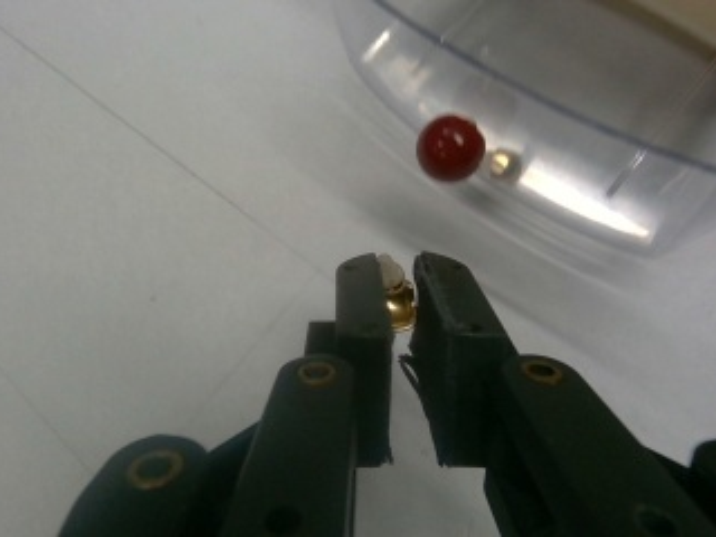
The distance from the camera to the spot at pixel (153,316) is 16 centimeters.
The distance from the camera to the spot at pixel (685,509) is 5 centimeters.
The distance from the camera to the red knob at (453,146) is 12 centimeters.
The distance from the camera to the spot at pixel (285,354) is 15 centimeters.
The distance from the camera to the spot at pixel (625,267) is 15 centimeters.
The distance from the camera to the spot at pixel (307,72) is 19 centimeters.
